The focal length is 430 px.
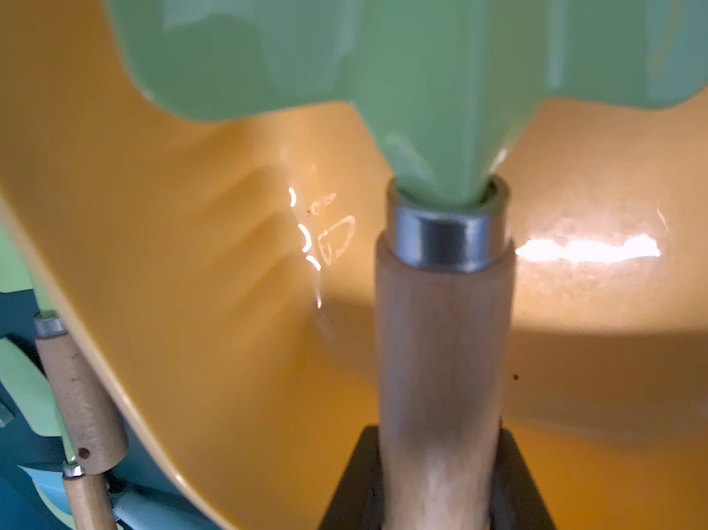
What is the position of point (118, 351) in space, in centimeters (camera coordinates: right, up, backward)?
(-4.9, -1.6, -10.3)

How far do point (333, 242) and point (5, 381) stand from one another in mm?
310

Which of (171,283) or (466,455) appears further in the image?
(171,283)

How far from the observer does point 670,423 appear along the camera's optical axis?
0.119 m

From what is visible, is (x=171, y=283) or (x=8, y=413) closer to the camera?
(x=171, y=283)

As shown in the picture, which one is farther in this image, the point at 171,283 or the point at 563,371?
the point at 563,371

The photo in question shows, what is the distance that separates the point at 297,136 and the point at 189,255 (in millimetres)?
41

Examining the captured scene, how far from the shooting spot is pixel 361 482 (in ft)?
0.241

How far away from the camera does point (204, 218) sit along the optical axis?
0.371ft

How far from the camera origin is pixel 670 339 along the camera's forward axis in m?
0.111

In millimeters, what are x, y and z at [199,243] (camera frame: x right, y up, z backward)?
(-37, 6, -114)

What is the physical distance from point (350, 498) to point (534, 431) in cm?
8.9

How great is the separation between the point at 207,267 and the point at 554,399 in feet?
0.364

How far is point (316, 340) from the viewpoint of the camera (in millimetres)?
154

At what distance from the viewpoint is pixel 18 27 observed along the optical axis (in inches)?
2.89

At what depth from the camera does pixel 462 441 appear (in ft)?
0.216

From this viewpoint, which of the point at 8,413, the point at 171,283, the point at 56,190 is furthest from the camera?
the point at 8,413

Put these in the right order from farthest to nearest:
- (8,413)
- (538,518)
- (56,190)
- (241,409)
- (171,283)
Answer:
(8,413)
(241,409)
(171,283)
(56,190)
(538,518)

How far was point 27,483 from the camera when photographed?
51.9 centimetres

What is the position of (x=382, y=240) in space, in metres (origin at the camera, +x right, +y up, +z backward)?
(0.004, 0.003, -0.061)

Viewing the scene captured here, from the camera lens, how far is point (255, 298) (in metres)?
0.134

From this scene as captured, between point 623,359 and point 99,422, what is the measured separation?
25.3 cm

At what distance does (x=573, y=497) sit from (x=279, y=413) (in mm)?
88
